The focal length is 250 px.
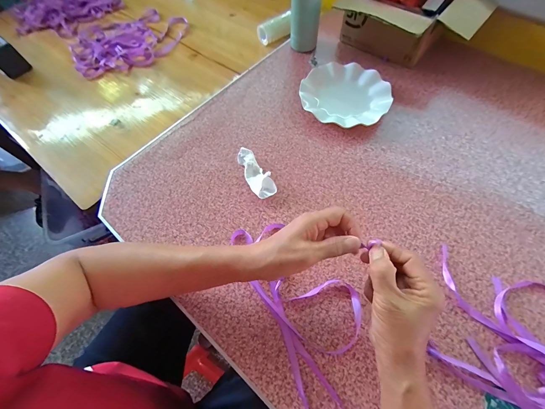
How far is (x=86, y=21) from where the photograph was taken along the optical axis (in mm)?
680

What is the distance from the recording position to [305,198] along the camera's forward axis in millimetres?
426

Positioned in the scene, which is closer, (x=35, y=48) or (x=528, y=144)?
(x=528, y=144)

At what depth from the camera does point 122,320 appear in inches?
18.04

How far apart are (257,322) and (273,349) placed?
4.0 cm

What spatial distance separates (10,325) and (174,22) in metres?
0.772

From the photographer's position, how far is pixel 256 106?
20.65 inches

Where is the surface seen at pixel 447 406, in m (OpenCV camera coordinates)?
(0.206, 0.237, 0.290)

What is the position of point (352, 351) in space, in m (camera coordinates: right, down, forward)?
(0.104, 0.190, 0.320)

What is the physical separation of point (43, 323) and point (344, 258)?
13.91 inches

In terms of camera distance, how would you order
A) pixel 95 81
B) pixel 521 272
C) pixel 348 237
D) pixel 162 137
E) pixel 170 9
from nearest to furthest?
1. pixel 348 237
2. pixel 521 272
3. pixel 162 137
4. pixel 95 81
5. pixel 170 9

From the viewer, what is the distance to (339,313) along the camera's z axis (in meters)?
0.342

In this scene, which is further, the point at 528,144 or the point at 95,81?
the point at 95,81

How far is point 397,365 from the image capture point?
9.18 inches

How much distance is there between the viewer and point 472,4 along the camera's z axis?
1.623ft

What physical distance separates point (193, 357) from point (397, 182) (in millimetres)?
840

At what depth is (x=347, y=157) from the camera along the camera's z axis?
461 mm

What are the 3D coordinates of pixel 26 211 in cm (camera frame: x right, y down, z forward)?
(-125.2, 3.5, 125.5)

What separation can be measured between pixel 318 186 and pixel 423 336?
26.3 cm

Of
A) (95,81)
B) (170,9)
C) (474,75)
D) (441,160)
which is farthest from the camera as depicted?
(170,9)

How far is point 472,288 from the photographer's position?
34.9 cm

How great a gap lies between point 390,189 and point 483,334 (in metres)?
0.233

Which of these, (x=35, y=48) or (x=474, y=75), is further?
(x=35, y=48)
